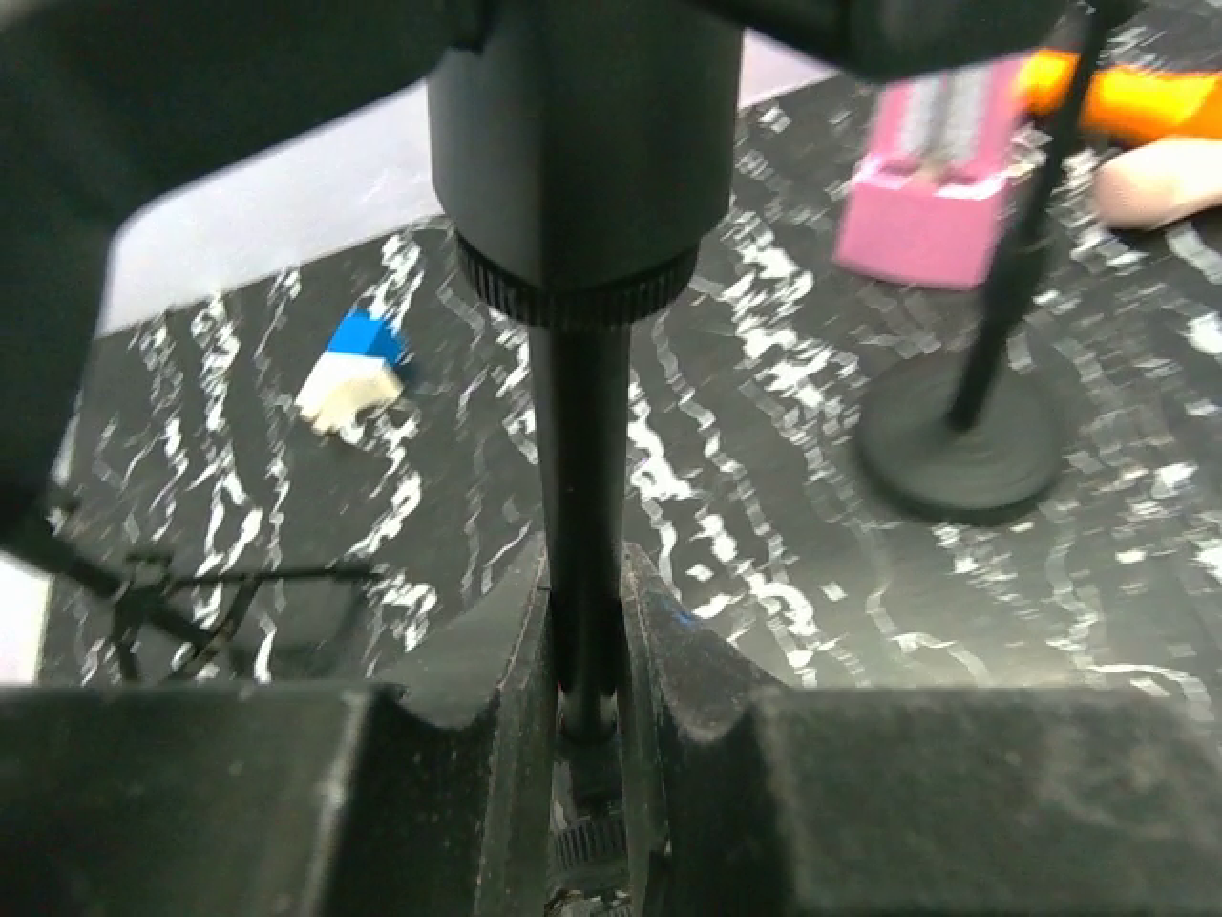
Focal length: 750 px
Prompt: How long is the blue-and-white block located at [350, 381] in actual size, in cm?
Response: about 8.3 cm

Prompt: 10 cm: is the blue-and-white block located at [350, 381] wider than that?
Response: no

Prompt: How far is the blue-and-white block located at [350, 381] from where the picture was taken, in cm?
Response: about 49.4 cm

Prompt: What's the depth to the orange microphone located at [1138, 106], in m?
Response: about 0.479 m

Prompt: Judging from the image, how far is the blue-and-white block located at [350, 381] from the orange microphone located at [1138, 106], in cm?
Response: about 54.4 cm

